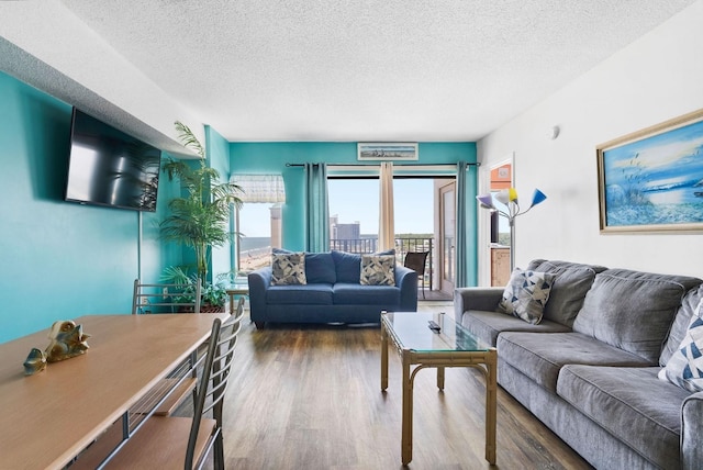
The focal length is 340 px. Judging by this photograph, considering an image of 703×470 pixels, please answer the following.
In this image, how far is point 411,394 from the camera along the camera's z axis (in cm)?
171

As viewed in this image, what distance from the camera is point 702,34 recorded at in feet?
6.82

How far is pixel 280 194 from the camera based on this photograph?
17.4 ft

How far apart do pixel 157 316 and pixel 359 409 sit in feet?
4.39

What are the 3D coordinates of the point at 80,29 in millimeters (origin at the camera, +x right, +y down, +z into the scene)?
(-1822, -1386, 2309)

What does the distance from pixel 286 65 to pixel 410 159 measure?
2.92 metres

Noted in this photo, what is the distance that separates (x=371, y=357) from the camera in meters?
3.11

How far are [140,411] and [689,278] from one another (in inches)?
117

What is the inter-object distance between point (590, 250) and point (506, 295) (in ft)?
2.74

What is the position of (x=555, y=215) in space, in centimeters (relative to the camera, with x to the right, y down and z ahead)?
(208, -20, 351)

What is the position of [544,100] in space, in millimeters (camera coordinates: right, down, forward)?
(2066, -1442, 3676)

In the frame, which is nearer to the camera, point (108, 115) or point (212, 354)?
point (212, 354)

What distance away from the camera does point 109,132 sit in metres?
2.93

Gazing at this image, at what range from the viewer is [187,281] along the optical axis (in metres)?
4.16

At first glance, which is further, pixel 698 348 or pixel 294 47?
pixel 294 47

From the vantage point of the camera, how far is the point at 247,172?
534 cm

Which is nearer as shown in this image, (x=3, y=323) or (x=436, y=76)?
(x=3, y=323)

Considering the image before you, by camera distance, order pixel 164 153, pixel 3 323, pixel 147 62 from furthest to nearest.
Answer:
pixel 164 153 > pixel 147 62 > pixel 3 323

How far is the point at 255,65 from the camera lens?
290cm

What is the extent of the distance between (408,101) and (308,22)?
168 cm

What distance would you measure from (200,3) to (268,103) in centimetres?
164

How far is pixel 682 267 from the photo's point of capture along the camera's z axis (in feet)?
7.27

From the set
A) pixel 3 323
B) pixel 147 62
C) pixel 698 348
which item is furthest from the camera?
pixel 147 62
